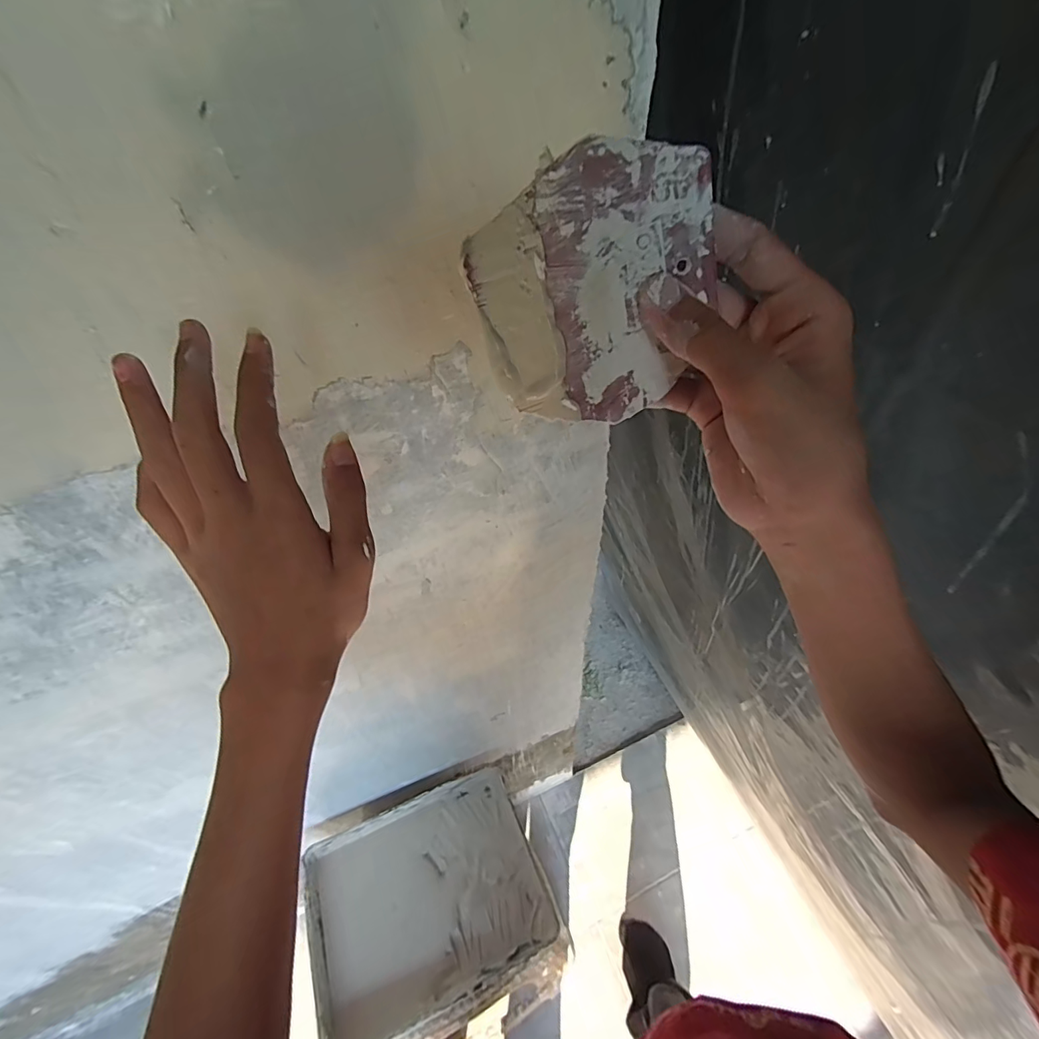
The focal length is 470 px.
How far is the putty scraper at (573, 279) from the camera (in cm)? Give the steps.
Opposite edges: (593, 135), (591, 421)
True size ≈ 11.5 cm
Apparent size = √((593 - 591)² + (421 - 135)²) = 286 px
Distance from the camera = focal length × true size / apparent size = 470 × 11.5 / 286 = 18.9 cm
